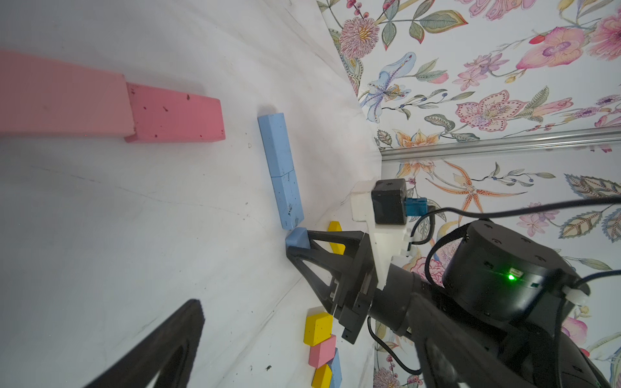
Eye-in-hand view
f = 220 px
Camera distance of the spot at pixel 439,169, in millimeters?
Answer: In camera coordinates, the spot at pixel 439,169 has a depth of 766 millimeters.
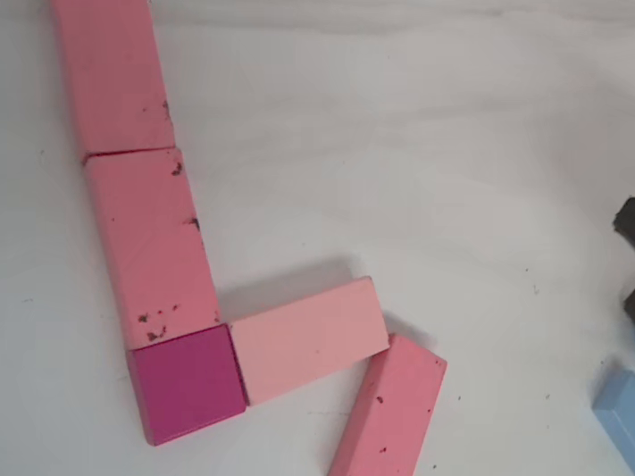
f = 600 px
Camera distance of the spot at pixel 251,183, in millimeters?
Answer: In camera coordinates, the spot at pixel 251,183 has a depth of 251 millimeters.
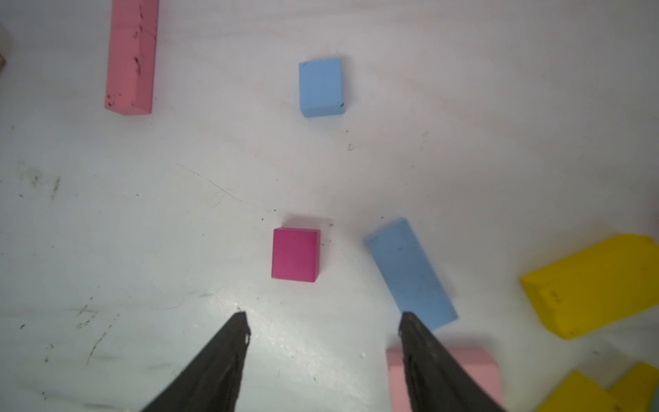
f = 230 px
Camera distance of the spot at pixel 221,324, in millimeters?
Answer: In camera coordinates, the spot at pixel 221,324 has a depth of 167 millimeters.
